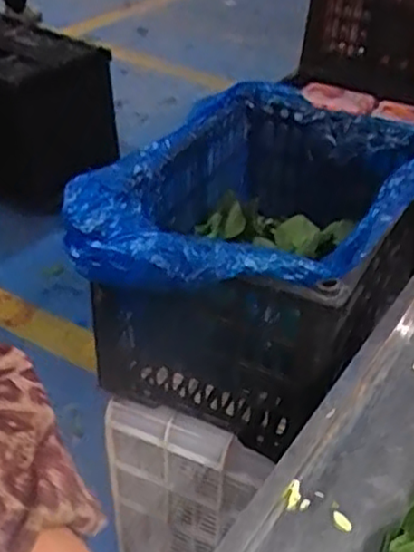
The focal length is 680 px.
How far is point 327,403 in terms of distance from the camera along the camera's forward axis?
60.9cm

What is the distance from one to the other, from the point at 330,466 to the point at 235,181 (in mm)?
577

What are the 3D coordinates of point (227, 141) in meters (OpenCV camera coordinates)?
(0.032, -0.199, 1.037)

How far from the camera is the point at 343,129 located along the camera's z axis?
1.026m

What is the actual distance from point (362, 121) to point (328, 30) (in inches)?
26.73

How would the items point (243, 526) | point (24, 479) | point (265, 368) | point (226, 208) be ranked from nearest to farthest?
point (24, 479), point (243, 526), point (265, 368), point (226, 208)

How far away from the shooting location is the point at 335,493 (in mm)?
563

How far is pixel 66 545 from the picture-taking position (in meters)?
0.356

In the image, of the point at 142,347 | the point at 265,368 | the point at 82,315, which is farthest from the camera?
the point at 82,315

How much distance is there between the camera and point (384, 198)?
0.891 m

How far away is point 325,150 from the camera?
3.510ft

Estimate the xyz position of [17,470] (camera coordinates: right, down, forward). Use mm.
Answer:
(-103, 106, 367)

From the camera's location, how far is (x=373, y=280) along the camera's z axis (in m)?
0.940

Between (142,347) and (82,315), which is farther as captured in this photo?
(82,315)

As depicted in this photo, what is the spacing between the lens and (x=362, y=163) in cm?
104.9

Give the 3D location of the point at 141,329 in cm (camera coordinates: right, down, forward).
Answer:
(-8.8, 7.2, 91.7)

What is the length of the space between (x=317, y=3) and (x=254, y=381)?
3.463ft

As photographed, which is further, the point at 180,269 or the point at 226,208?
the point at 226,208

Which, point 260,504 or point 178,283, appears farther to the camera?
point 178,283

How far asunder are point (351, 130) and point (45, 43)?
1354 millimetres

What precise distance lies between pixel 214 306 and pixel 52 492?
472mm

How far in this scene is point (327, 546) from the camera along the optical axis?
20.88 inches

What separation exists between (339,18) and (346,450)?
114.7cm
